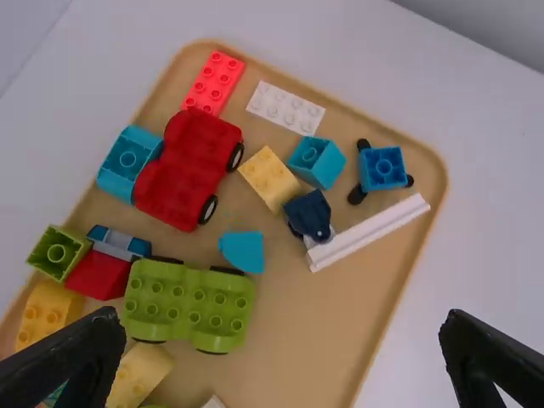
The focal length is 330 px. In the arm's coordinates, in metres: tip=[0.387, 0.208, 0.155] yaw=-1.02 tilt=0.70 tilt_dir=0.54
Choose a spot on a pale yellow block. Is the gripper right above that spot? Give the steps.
Pale yellow block: pixel (140, 374)
Going straight down, the gripper lands at: (278, 303)
Offset right in the picture ≈ -0.101 m
Offset up in the picture ≈ -0.050 m
Picture right, in the arm's axes = (cos(yaw), sin(yaw)) = (cos(-1.02), sin(-1.02)) = (0.523, -0.852)
Picture up, in the arm's axes = (-sin(yaw), cos(yaw)) = (0.852, 0.523)
Move = offset right × picture right + offset up × picture up = -0.101 × (0.523, -0.852) + (-0.050) × (0.852, 0.523) = (-0.095, 0.060) m
Goal = tip + move = (0.387, 0.208) + (-0.095, 0.060) = (0.292, 0.268) m
Length of the move = √((-0.095)² + 0.060²) = 0.112 m
Lined up (within 0.02 m)? 0.112 ≥ 0.02, so no
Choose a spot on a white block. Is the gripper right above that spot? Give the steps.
White block: pixel (286, 108)
Going straight down, the gripper lands at: (278, 303)
Offset right in the picture ≈ 0.007 m
Offset up in the picture ≈ 0.167 m
Picture right, in the arm's axes = (cos(yaw), sin(yaw)) = (cos(-1.02), sin(-1.02)) = (0.523, -0.852)
Picture up, in the arm's axes = (-sin(yaw), cos(yaw)) = (0.852, 0.523)
Move = offset right × picture right + offset up × picture up = 0.007 × (0.523, -0.852) + 0.167 × (0.852, 0.523) = (0.146, 0.081) m
Goal = tip + move = (0.387, 0.208) + (0.146, 0.081) = (0.533, 0.289) m
Length of the move = √(0.146² + 0.081²) = 0.167 m
Lined up (within 0.02 m)? 0.167 ≥ 0.02, so no
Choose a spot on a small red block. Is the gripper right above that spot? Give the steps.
Small red block: pixel (212, 83)
Going straight down, the gripper lands at: (278, 303)
Offset right in the picture ≈ -0.058 m
Offset up in the picture ≈ 0.190 m
Picture right, in the arm's axes = (cos(yaw), sin(yaw)) = (cos(-1.02), sin(-1.02)) = (0.523, -0.852)
Picture up, in the arm's axes = (-sin(yaw), cos(yaw)) = (0.852, 0.523)
Move = offset right × picture right + offset up × picture up = -0.058 × (0.523, -0.852) + 0.190 × (0.852, 0.523) = (0.132, 0.149) m
Goal = tip + move = (0.387, 0.208) + (0.132, 0.149) = (0.519, 0.357) m
Length of the move = √(0.132² + 0.149²) = 0.199 m
Lined up (within 0.02 m)? 0.199 ≥ 0.02, so no
